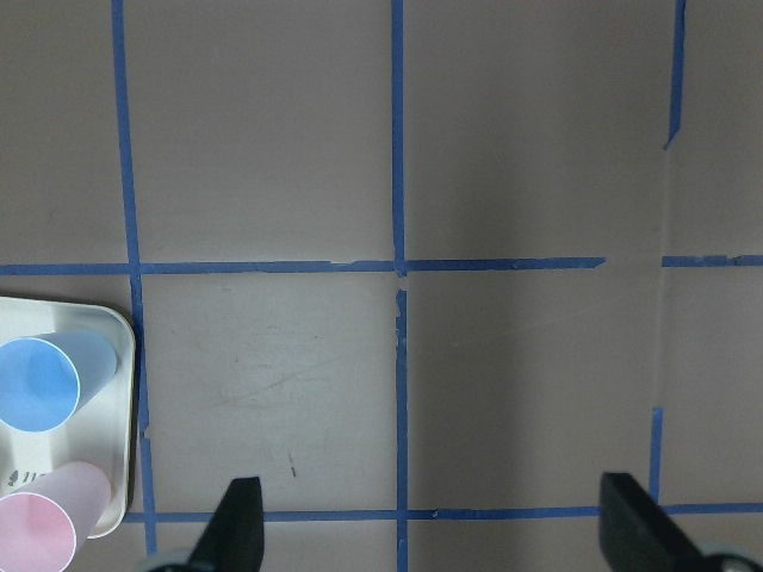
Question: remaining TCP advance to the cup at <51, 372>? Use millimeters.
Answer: 322

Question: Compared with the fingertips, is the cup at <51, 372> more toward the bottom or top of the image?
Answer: top

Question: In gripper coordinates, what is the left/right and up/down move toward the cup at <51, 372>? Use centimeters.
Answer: 30.7 left; 5.1 down

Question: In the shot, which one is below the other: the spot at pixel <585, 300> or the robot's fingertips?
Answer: the robot's fingertips

